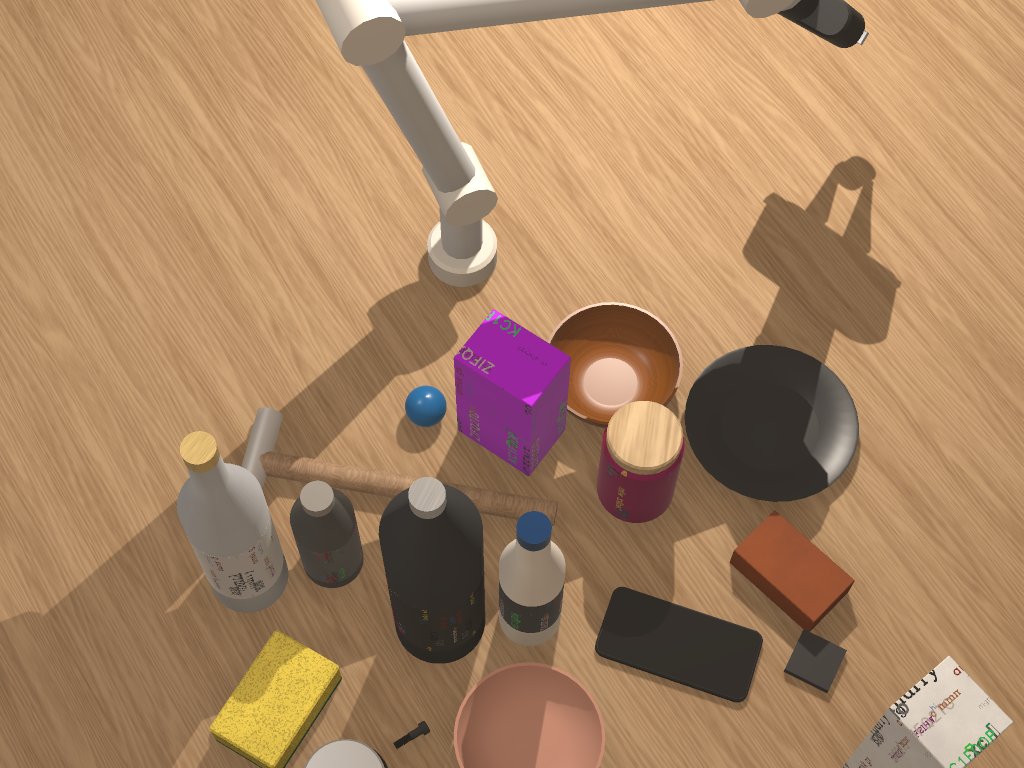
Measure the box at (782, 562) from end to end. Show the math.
Physical size ≈ 10.5 cm
Edge pixels: (750, 534), (832, 608)
Apparent size = √((832 − 750)² + (608 − 534)²) = 110 px
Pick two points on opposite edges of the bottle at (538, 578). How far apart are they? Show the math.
Physical size ≈ 5.8 cm
Edge pixels: (499, 578), (564, 578)
Apparent size = 564 − 499 = 65 px
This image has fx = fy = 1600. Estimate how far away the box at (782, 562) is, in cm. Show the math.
Distance from the camera = focal length × physical size / apparent size = 1600 × 10.5 / 110 = 152.7 cm
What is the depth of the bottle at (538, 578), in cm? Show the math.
Distance from the camera = focal length × physical size / apparent size = 1600 × 5.8 / 65 = 142.8 cm
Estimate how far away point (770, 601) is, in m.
1.570
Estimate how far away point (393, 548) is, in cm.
133.0
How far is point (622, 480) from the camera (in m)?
1.520
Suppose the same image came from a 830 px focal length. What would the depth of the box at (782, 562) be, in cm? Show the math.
Distance from the camera = focal length × physical size / apparent size = 830 × 10.5 / 110 = 79.2 cm
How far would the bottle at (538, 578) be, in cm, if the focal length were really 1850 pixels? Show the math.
Distance from the camera = focal length × physical size / apparent size = 1850 × 5.8 / 65 = 165.1 cm
